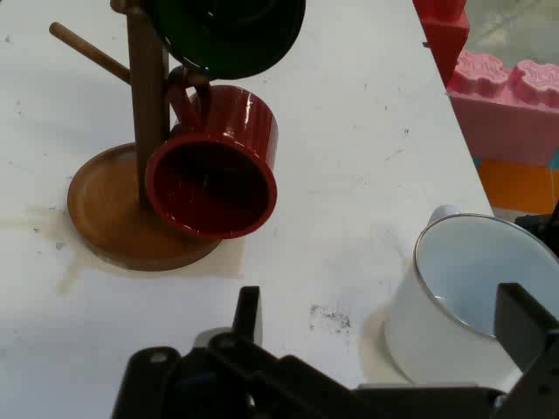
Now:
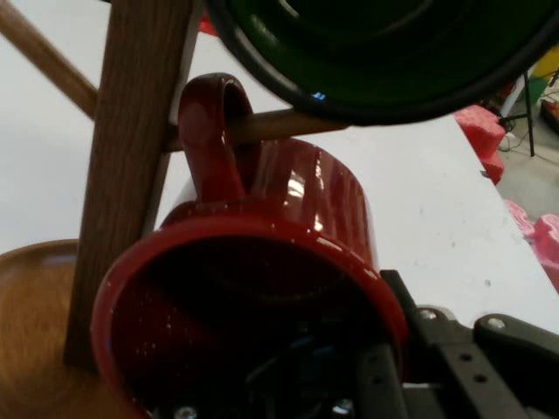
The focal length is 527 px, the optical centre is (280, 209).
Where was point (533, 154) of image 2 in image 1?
out of view
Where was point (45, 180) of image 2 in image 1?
[102, 108]
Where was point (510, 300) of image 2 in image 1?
[420, 142]
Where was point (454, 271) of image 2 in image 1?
[382, 128]
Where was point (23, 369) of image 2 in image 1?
[120, 212]
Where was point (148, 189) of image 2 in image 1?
[161, 115]
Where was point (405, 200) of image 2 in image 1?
[354, 80]
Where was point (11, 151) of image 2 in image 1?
[76, 92]
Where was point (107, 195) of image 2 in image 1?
[144, 121]
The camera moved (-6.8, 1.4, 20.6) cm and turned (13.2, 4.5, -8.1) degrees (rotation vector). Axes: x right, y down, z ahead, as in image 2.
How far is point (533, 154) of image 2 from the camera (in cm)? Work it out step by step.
In image 1: out of view, so can't triangulate
Depth by eye ≈ 240.6 cm
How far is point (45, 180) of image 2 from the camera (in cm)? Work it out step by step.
In image 1: (102, 108)
Lens distortion: small
With the camera's turn undone = (102, 108) rotated by (-13.2, -4.5, 8.1) degrees = (67, 202)
Shift in x = 67 − 45 = 22 px
Pixels from centre = 67 − 280 = -213 px
Depth = (focal length × move right − pixels from centre × move ahead) / shift = (527 × (-6.8) − (-213) × 20.6) / 22 = (-3583.6 − (-4387.8)) / 22 = 804.2 / 22 = 36.6 cm
